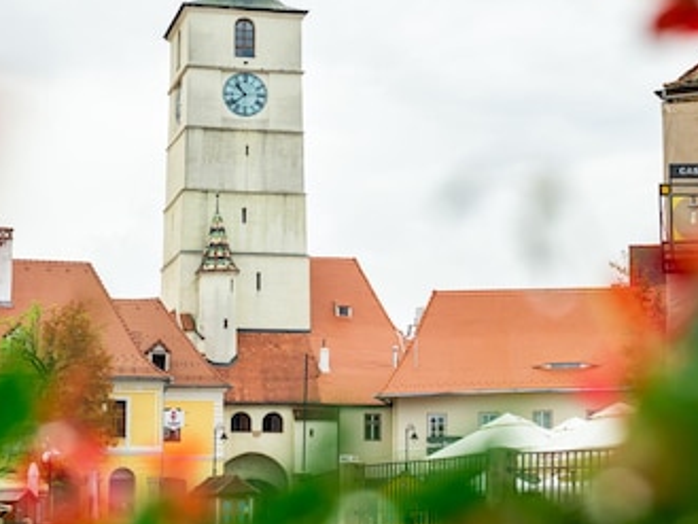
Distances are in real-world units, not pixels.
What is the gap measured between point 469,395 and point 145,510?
5973 centimetres

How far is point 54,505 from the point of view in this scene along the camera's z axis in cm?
99

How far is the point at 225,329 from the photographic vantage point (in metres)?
73.4

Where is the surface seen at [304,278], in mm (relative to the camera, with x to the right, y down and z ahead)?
(-2020, 768, 78850)

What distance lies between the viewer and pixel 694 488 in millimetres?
712

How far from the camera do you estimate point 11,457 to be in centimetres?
85

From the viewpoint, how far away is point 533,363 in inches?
2419

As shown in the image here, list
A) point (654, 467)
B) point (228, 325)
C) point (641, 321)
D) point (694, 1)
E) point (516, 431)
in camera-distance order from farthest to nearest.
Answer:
1. point (228, 325)
2. point (694, 1)
3. point (641, 321)
4. point (516, 431)
5. point (654, 467)

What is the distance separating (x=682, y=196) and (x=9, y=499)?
1408 centimetres

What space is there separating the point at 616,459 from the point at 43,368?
0.32m

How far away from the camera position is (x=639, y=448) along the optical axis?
726 millimetres

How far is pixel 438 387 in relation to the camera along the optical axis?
62.6 m

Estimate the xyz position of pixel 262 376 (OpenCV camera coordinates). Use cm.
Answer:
(-362, 477, 7251)

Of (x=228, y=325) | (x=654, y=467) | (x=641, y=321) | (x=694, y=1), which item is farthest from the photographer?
(x=228, y=325)

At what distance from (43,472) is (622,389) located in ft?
1.38

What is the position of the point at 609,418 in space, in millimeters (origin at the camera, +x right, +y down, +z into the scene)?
(121, 73, 805)

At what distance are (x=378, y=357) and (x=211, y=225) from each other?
10178 millimetres

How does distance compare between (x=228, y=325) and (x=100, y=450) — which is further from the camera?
(x=228, y=325)

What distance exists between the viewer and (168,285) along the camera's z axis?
79.4 metres

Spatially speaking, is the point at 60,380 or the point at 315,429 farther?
the point at 60,380

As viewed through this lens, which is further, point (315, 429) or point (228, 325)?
point (228, 325)

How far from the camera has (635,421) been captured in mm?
725
